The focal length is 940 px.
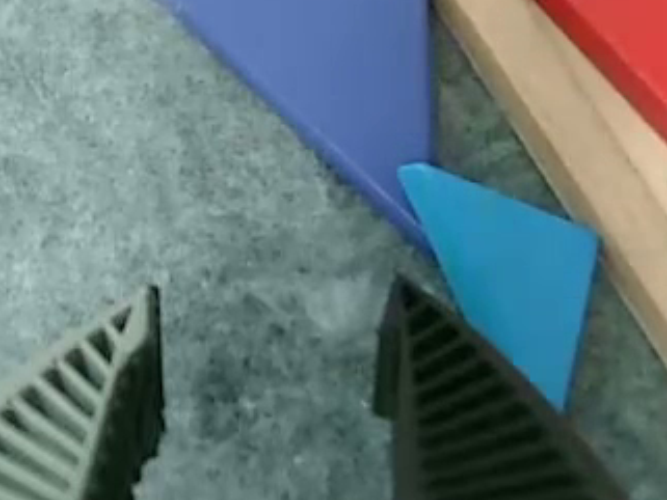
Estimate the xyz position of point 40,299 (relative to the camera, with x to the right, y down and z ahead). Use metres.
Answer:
(-0.046, 0.008, 0.145)

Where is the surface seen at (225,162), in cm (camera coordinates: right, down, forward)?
(-1.7, -1.4, 15.1)

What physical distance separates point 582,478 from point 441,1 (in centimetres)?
8.6

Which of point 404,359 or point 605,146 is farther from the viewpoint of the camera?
point 605,146

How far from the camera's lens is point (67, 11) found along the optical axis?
153 mm

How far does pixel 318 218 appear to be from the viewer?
150 millimetres

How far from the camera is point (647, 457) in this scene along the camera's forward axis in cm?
14.8

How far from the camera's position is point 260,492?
0.143 meters

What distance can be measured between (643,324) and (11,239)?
0.100 meters

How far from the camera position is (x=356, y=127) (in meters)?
0.144

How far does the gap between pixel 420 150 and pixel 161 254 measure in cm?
4.4

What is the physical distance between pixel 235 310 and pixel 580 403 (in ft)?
0.180

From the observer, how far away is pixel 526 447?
0.332 ft

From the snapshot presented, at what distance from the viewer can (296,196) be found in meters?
0.151

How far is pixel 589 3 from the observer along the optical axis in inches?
5.85

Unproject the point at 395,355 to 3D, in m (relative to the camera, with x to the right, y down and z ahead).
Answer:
(0.008, 0.014, 0.122)

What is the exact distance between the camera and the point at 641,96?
14.9 centimetres

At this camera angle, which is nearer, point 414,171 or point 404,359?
point 404,359

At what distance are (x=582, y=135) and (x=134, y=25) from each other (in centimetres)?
7.4

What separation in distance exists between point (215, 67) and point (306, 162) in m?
0.022

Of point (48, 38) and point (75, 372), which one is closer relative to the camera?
point (75, 372)
